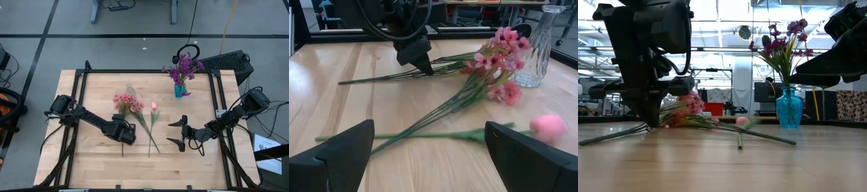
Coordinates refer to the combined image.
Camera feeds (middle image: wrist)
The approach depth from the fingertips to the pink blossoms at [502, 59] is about 192 millimetres.
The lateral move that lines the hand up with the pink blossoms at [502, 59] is 134 millimetres right.
